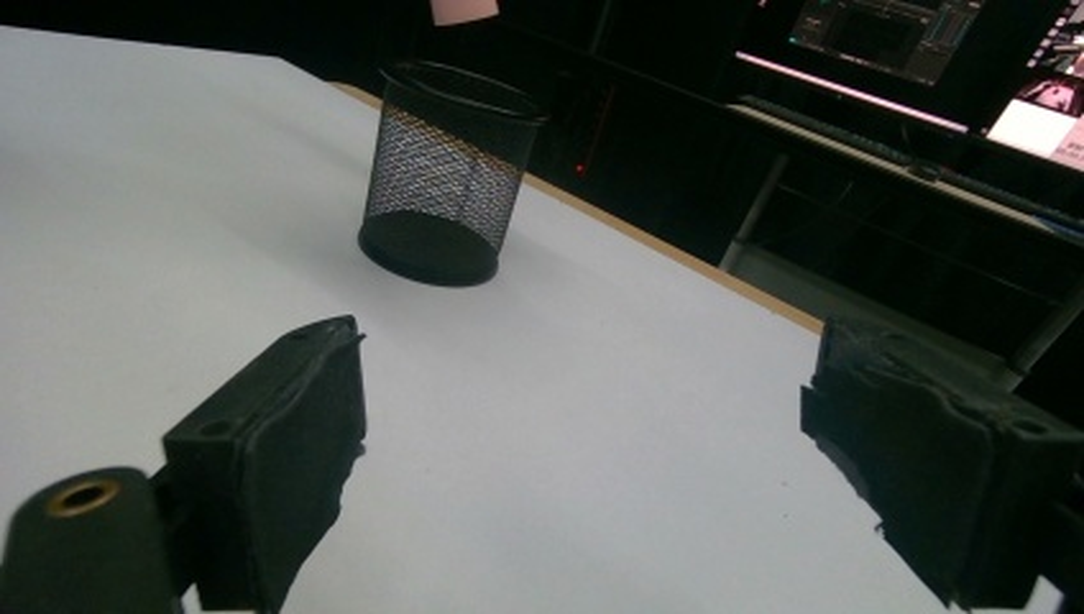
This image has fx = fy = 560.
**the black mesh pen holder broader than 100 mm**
No.

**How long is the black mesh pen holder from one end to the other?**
It's about 124 mm long.

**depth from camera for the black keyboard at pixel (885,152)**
About 1310 mm from the camera.

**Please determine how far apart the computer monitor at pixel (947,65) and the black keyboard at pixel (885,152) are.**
About 256 mm, straight-line.

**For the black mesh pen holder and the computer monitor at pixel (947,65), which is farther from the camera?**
The computer monitor is further away.

